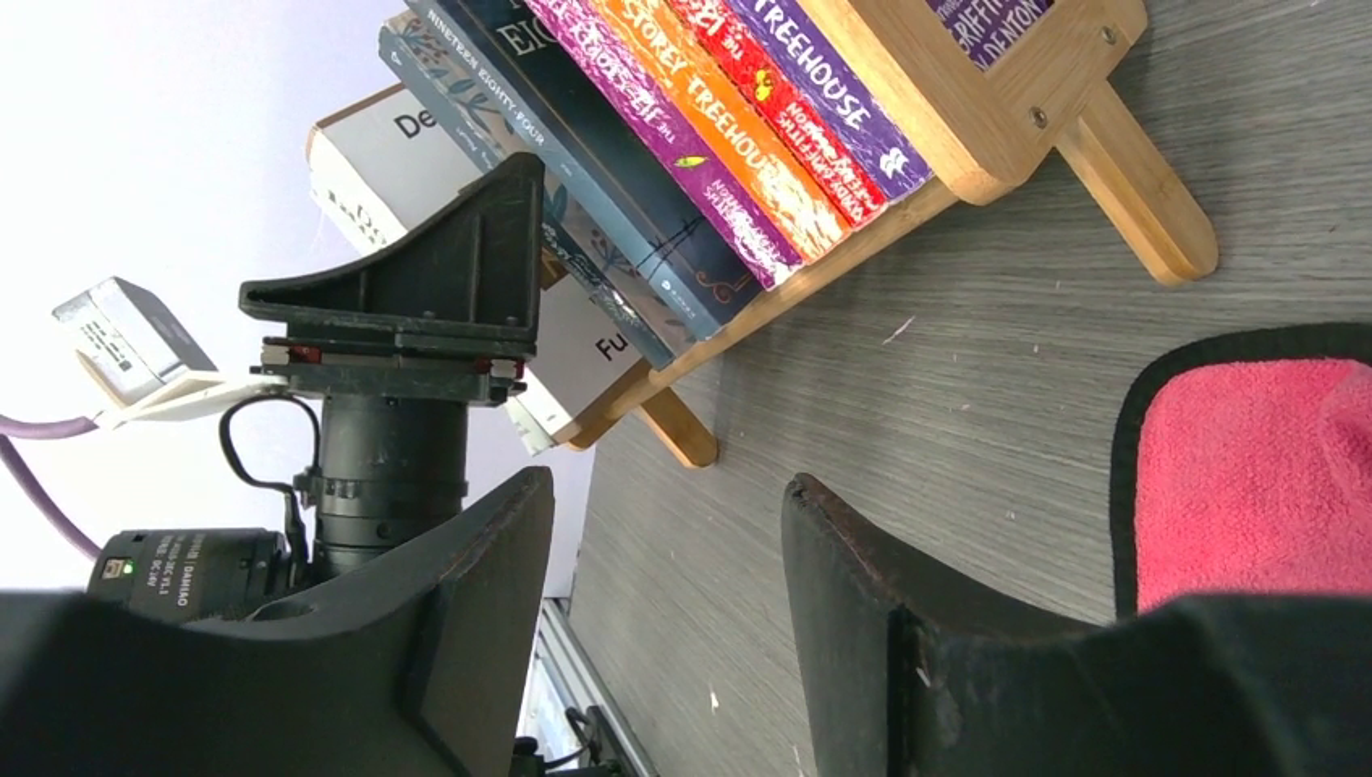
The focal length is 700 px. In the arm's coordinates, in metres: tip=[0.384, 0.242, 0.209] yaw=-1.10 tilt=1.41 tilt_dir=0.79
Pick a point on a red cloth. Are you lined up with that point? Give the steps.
Red cloth: at (1254, 441)
Spot straight below the gripper: (1170, 537)
Error right in the picture ≈ 0.031 m
Error up in the picture ≈ 0.024 m
Picture right, in the arm's axes = (cos(yaw), sin(yaw)) = (cos(-1.10), sin(-1.10)) = (0.454, -0.891)
Picture up, in the arm's axes = (-sin(yaw), cos(yaw)) = (0.891, 0.454)
Move = error right · picture right + error up · picture up = 0.031 · (0.454, -0.891) + 0.024 · (0.891, 0.454) = (0.035, -0.017) m
Goal = tip + move = (0.384, 0.242) + (0.035, -0.017) = (0.419, 0.225) m
Length of the move = √(0.035² + (-0.017)²) = 0.039 m
Lined up (within 0.02 m)? 0.039 ≥ 0.02, so no
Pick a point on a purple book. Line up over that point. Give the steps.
Purple book: at (583, 33)
Spot straight below the gripper: (1170, 537)
Error right in the picture ≈ -0.050 m
Error up in the picture ≈ 0.169 m
Picture right, in the arm's axes = (cos(yaw), sin(yaw)) = (cos(-1.10), sin(-1.10)) = (0.454, -0.891)
Picture up, in the arm's axes = (-sin(yaw), cos(yaw)) = (0.891, 0.454)
Move = error right · picture right + error up · picture up = -0.050 · (0.454, -0.891) + 0.169 · (0.891, 0.454) = (0.128, 0.121) m
Goal = tip + move = (0.384, 0.242) + (0.128, 0.121) = (0.512, 0.363) m
Length of the move = √(0.128² + 0.121²) = 0.176 m
Lined up before moving (within 0.02 m)? 0.176 ≥ 0.02, so no
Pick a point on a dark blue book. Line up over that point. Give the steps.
Dark blue book: at (492, 33)
Spot straight below the gripper: (1170, 537)
Error right in the picture ≈ -0.120 m
Error up in the picture ≈ 0.227 m
Picture right, in the arm's axes = (cos(yaw), sin(yaw)) = (cos(-1.10), sin(-1.10)) = (0.454, -0.891)
Picture up, in the arm's axes = (-sin(yaw), cos(yaw)) = (0.891, 0.454)
Move = error right · picture right + error up · picture up = -0.120 · (0.454, -0.891) + 0.227 · (0.891, 0.454) = (0.148, 0.210) m
Goal = tip + move = (0.384, 0.242) + (0.148, 0.210) = (0.532, 0.452) m
Length of the move = √(0.148² + 0.210²) = 0.257 m
Lined up before moving (within 0.02 m)? 0.257 ≥ 0.02, so no
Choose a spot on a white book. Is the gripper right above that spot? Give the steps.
White book: at (392, 169)
Spot straight below the gripper: (1170, 537)
Error right in the picture ≈ -0.221 m
Error up in the picture ≈ 0.212 m
Picture right, in the arm's axes = (cos(yaw), sin(yaw)) = (cos(-1.10), sin(-1.10)) = (0.454, -0.891)
Picture up, in the arm's axes = (-sin(yaw), cos(yaw)) = (0.891, 0.454)
Move = error right · picture right + error up · picture up = -0.221 · (0.454, -0.891) + 0.212 · (0.891, 0.454) = (0.089, 0.293) m
Goal = tip + move = (0.384, 0.242) + (0.089, 0.293) = (0.473, 0.535) m
Length of the move = √(0.089² + 0.293²) = 0.306 m
Lined up (within 0.02 m)? 0.306 ≥ 0.02, so no
